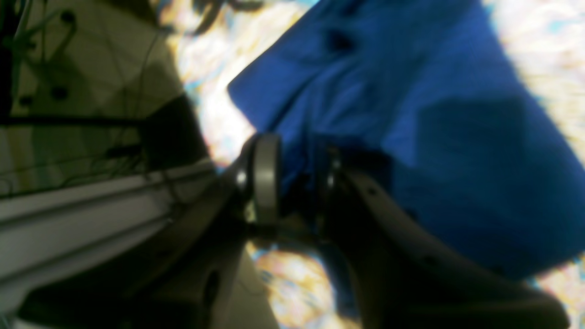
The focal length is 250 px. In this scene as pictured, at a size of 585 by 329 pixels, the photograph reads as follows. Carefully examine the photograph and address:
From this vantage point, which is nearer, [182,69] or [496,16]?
[496,16]

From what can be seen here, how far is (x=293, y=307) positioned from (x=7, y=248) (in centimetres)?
20.3

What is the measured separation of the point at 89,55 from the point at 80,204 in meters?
1.464

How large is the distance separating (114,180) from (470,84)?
0.848 ft

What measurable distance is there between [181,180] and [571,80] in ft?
1.013

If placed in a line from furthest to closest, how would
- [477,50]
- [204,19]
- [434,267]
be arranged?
[204,19]
[477,50]
[434,267]

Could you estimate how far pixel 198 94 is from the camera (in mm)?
231

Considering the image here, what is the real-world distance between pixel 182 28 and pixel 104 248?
19.4cm

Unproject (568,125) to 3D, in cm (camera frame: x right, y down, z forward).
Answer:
(16.6, -2.3, 14.8)

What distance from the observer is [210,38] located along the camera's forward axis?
218mm

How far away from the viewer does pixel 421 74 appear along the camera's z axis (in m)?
0.145

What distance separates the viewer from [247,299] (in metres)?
0.222

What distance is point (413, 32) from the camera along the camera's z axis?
142 millimetres

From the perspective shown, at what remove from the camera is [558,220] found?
0.131m

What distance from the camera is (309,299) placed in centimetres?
22.2

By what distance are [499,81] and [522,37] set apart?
1.68 inches

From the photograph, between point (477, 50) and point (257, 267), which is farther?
point (257, 267)

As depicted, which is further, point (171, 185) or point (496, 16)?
point (171, 185)

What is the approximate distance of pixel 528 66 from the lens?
14.8 centimetres

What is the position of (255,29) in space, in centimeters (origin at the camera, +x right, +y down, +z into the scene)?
(-3.0, -11.0, 20.3)

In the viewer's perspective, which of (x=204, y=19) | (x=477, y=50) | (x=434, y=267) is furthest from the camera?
(x=204, y=19)

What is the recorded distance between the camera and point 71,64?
126.5 cm

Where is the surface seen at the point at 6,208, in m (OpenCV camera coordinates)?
(-0.167, 0.025, 0.143)
